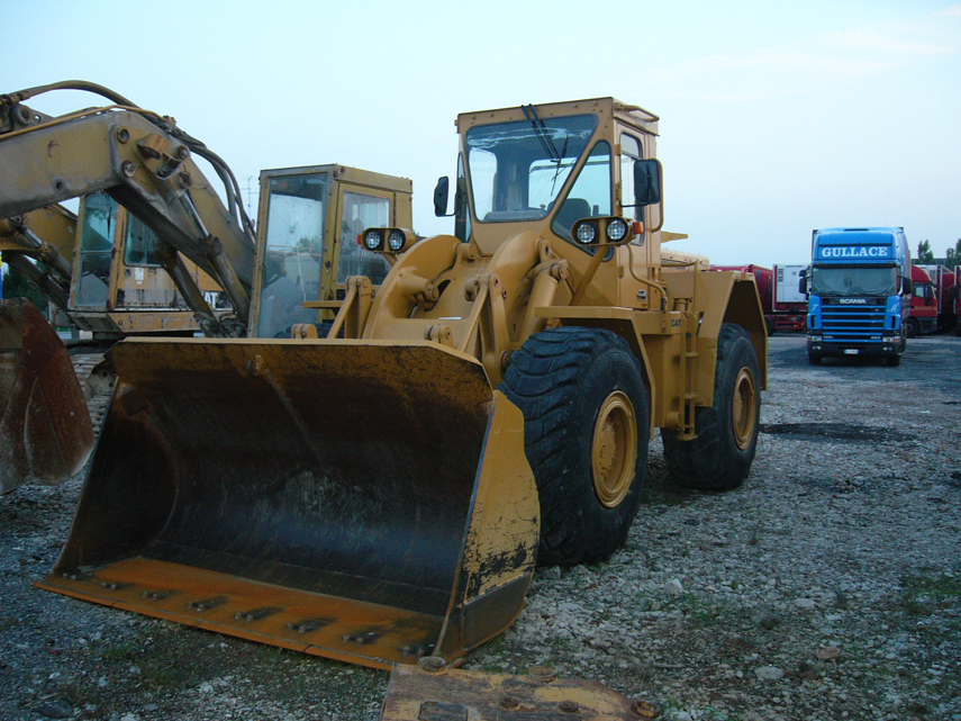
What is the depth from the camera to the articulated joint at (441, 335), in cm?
604.5
